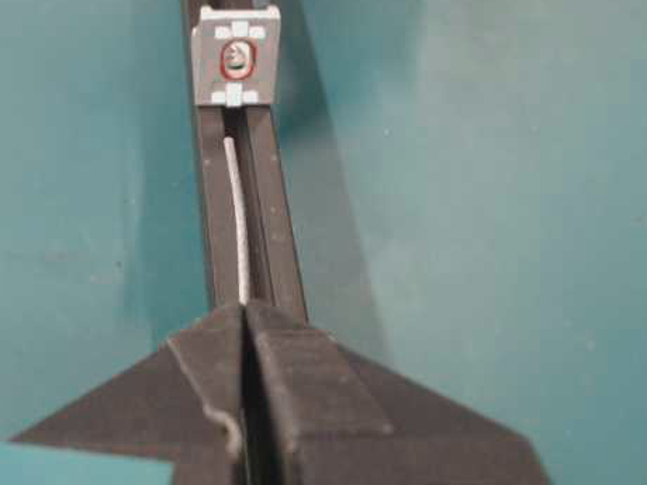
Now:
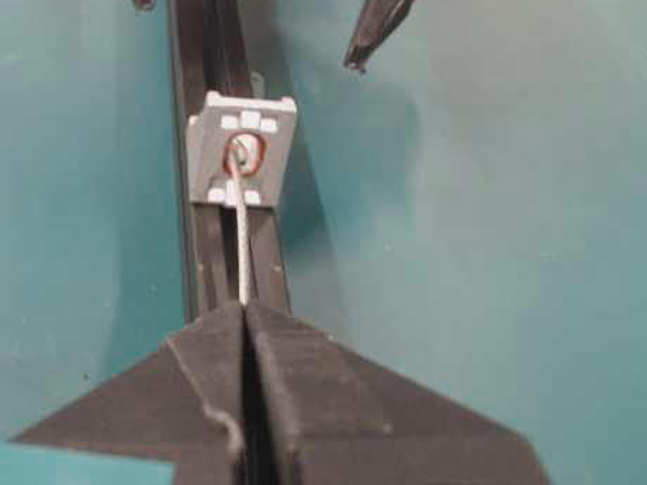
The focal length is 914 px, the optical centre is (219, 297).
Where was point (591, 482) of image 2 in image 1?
[568, 328]
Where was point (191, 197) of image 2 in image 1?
[196, 100]
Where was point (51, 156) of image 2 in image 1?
[75, 66]
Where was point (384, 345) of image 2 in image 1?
[383, 218]
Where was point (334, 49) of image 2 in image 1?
out of view
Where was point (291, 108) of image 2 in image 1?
[276, 16]
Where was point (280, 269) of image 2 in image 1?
[277, 159]
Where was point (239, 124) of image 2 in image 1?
[231, 33]
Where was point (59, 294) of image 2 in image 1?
[91, 193]
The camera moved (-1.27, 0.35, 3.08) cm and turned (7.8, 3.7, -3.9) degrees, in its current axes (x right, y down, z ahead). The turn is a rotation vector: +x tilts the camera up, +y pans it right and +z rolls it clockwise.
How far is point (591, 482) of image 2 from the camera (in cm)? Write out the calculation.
In image 1: (568, 328)
Lens distortion: small
Without the rotation = (568, 328) rotated by (-7.8, -3.7, 3.9) degrees = (500, 473)
Disparity in x = 500 − 591 = -91 px
Pixels from centre = 500 − 219 = 281 px
Depth = (focal length × move right − pixels from centre × move ahead) / disparity = (914 × (-1.27) − 281 × 3.08) / (-91) = (-1160.78 − 865.48) / (-91) = -2026.26 / (-91) = 22.3 cm
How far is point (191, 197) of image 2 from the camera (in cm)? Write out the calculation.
In image 1: (196, 100)
Lens distortion: small
Without the rotation = (196, 100) rotated by (-7.8, -3.7, 3.9) degrees = (147, 224)
Disparity in x = 147 − 191 = -44 px
Pixels from centre = 147 − 219 = -72 px
Depth = (focal length × move right − pixels from centre × move ahead) / disparity = (914 × (-1.27) − (-72) × 3.08) / (-44) = (-1160.78 − (-221.76)) / (-44) = -939.02 / (-44) = 21.3 cm
